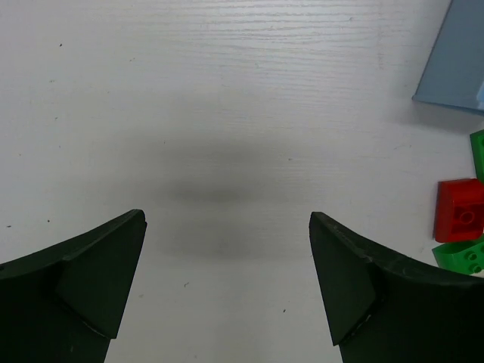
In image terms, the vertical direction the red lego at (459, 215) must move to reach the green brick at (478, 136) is up.
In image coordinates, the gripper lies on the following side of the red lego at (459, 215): left.
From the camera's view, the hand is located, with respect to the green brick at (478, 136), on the left.
